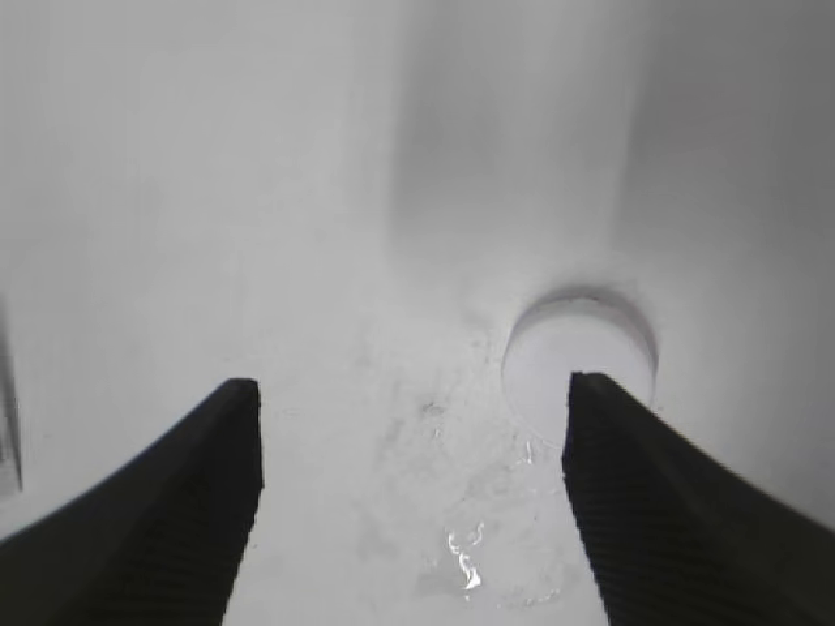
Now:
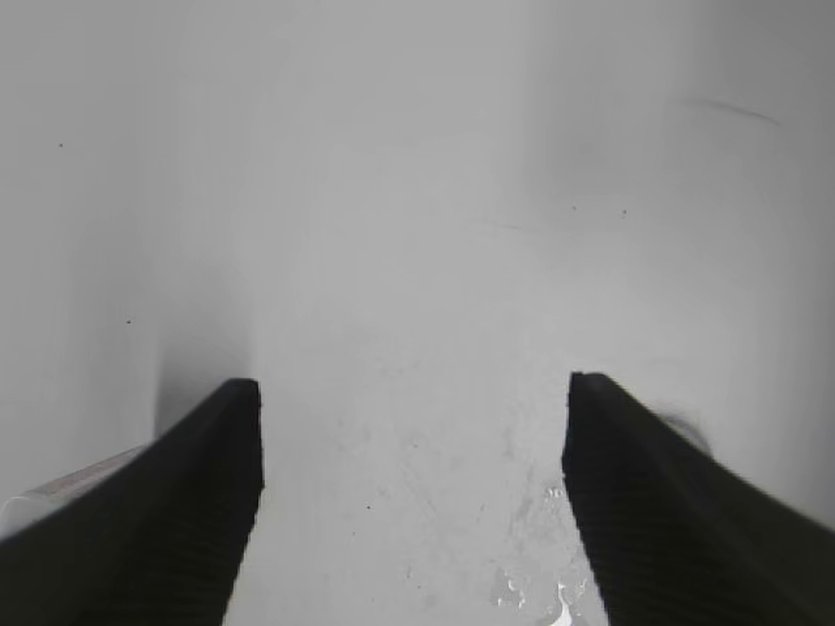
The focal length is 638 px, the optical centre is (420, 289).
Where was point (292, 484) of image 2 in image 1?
[90, 416]
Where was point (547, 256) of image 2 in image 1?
[406, 44]
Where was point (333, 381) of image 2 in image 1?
[120, 270]
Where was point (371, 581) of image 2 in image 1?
hidden
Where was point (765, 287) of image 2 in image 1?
[750, 64]
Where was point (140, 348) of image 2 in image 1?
out of view
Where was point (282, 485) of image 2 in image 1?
[78, 418]
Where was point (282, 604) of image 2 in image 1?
hidden
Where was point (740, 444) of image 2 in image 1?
[701, 321]
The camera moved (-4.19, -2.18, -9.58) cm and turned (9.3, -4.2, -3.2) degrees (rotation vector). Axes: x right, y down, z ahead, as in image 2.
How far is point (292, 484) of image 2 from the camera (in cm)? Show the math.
In image 1: (90, 416)
Lens distortion: small
Corrected for the turn = (90, 416) rotated by (-9.3, 4.2, 3.2) degrees = (125, 504)
Shift in x = 125 - 292 = -167 px
Pixels from centre = 125 - 420 = -295 px
Depth = (focal length · move right - pixels from centre · move ahead) / shift = (638 · (-4.19) - (-295) · (-9.58)) / (-167) = (-2673.22 - 2826.1) / (-167) = -5499.32 / (-167) = 32.9 cm
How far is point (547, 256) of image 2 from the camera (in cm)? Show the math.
In image 1: (406, 44)
Lens distortion: small
Corrected for the turn = (406, 44) rotated by (-9.3, 4.2, 3.2) degrees = (463, 157)
Shift in y = 157 - 256 = -99 px
Pixels from centre = 157 - 289 = -132 px
Depth = (focal length · move down - pixels from centre · move ahead) / shift = (638 · (-2.18) - (-132) · (-9.58)) / (-99) = (-1390.84 - 1264.56) / (-99) = -2655.4 / (-99) = 26.8 cm
